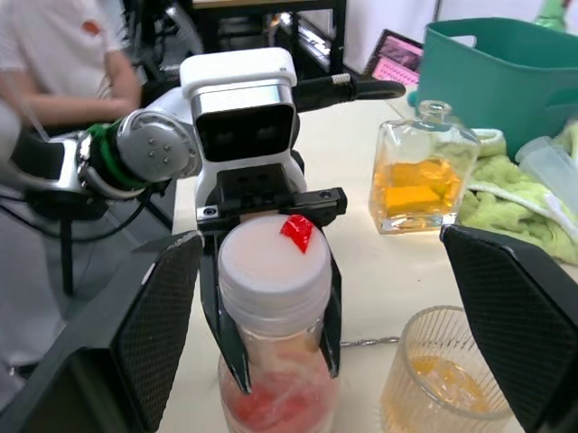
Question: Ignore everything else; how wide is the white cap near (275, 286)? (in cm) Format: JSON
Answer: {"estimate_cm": 3.6}

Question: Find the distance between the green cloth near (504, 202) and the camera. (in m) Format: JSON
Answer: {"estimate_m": 0.402}

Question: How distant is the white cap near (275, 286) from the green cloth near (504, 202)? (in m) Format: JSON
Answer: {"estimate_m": 0.387}

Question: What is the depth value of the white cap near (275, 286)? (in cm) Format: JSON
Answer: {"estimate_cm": 10.7}

